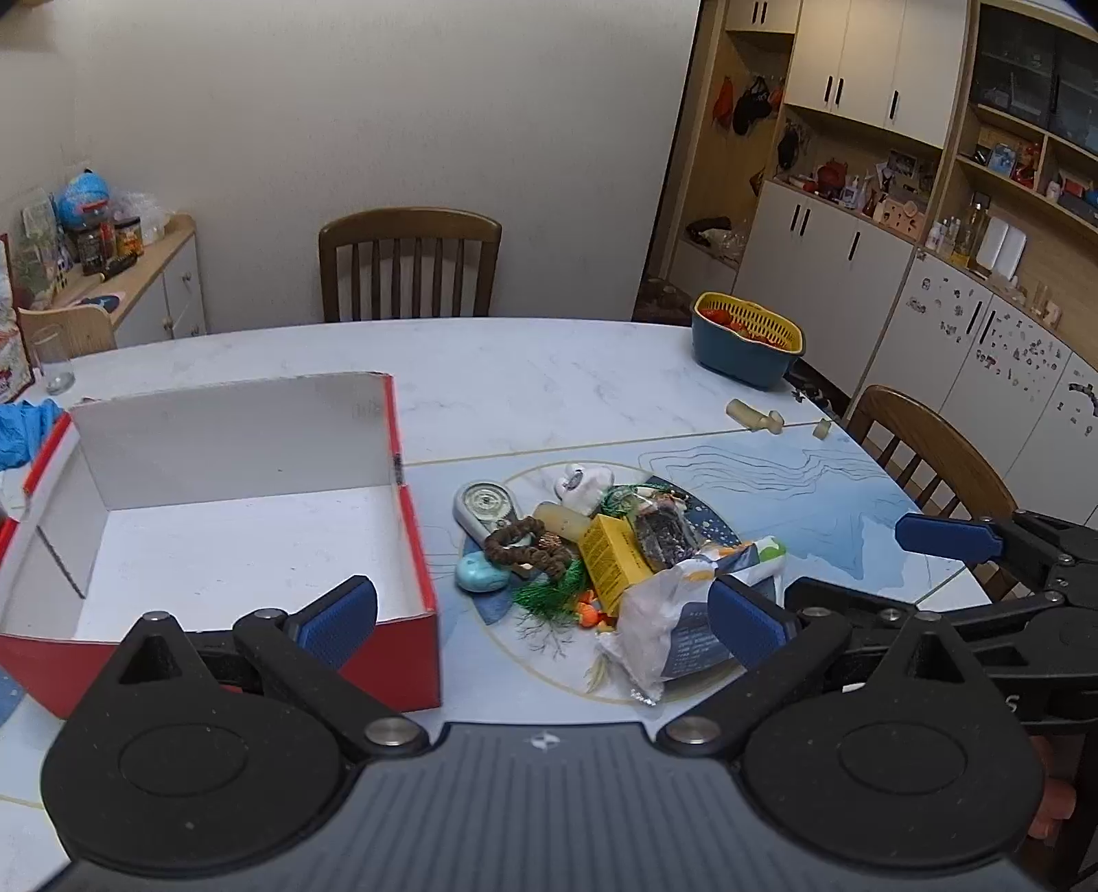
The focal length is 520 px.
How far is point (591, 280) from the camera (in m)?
1.46
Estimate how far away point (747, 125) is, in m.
2.50
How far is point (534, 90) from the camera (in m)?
1.04
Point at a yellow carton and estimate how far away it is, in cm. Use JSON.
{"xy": [615, 565], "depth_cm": 33.4}
